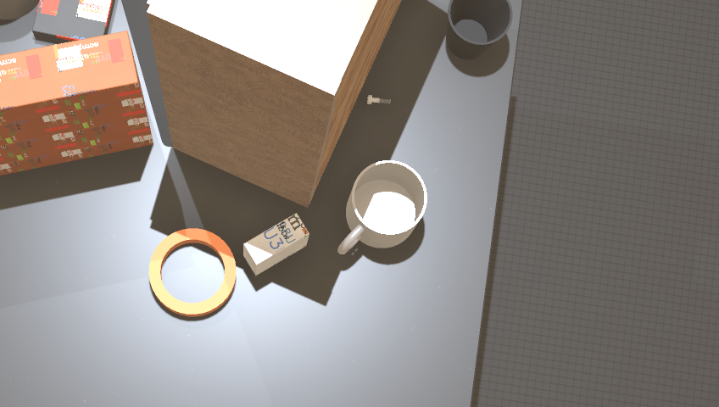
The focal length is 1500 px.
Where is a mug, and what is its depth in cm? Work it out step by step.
Location: (384, 205)
Endpoints: (378, 246), (395, 161)
Apparent size = sqrt((395 - 378)**2 + (246 - 161)**2) = 87 px
Actual size ~ 10.7 cm
Depth = focal length * actual size / apparent size = 1500 * 10.7 / 87 = 184.5 cm
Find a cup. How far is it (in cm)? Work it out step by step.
Location: (476, 25)
Endpoints: (447, 29), (508, 29)
Apparent size = 508 - 447 = 61 px
Actual size ~ 7.5 cm
Depth = focal length * actual size / apparent size = 1500 * 7.5 / 61 = 184.4 cm
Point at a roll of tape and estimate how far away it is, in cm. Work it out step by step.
Location: (181, 240)
Endpoints: (173, 233), (212, 311)
Apparent size = sqrt((212 - 173)**2 + (311 - 233)**2) = 87 px
Actual size ~ 10.4 cm
Depth = focal length * actual size / apparent size = 1500 * 10.4 / 87 = 179.3 cm
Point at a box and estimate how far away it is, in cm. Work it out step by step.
Location: (275, 244)
Endpoints: (247, 261), (304, 227)
Apparent size = sqrt((304 - 247)**2 + (261 - 227)**2) = 66 px
Actual size ~ 8.0 cm
Depth = focal length * actual size / apparent size = 1500 * 8.0 / 66 = 181.8 cm
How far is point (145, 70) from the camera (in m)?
1.842
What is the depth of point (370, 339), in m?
1.802
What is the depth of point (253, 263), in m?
1.746
